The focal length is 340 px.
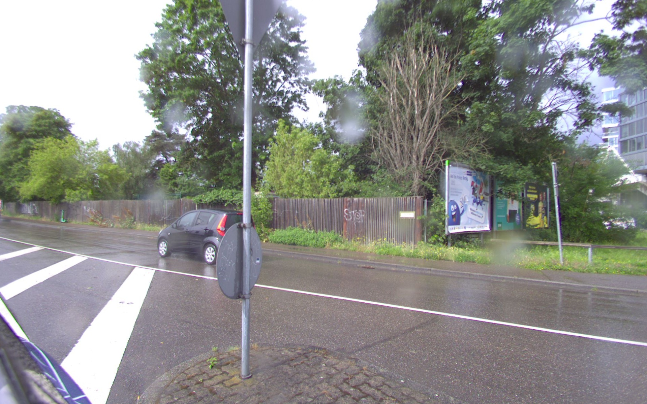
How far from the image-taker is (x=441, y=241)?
1213 cm

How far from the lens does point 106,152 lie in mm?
36154

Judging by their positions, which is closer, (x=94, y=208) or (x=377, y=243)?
(x=377, y=243)

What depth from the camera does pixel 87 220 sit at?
26.7m

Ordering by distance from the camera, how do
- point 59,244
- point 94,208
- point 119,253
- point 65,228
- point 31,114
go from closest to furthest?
point 119,253 → point 59,244 → point 65,228 → point 94,208 → point 31,114

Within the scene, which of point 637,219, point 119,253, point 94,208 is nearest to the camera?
point 119,253

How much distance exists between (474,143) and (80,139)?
129 ft

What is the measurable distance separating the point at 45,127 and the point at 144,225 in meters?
24.7

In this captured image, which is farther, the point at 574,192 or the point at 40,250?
the point at 574,192

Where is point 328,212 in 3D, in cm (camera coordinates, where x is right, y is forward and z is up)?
(45, 1449, -51)

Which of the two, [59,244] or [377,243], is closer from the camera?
[377,243]

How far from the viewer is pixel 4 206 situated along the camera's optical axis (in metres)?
57.0

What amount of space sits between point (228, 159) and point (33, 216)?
2657 centimetres

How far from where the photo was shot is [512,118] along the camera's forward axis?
497 inches

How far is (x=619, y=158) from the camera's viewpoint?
2267 centimetres

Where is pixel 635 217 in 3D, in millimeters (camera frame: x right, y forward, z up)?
(17232, 18265, -869)

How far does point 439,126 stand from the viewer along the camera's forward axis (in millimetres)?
12626

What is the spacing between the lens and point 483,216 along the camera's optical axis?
1424cm

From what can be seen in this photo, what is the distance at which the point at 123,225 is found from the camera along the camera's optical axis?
24.0 m

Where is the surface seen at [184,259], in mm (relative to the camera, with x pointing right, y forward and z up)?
(-4047, 10187, -1725)

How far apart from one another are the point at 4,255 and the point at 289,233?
9709 millimetres

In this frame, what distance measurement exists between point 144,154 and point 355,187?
7580cm

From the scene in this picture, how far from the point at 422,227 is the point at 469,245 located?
2062mm
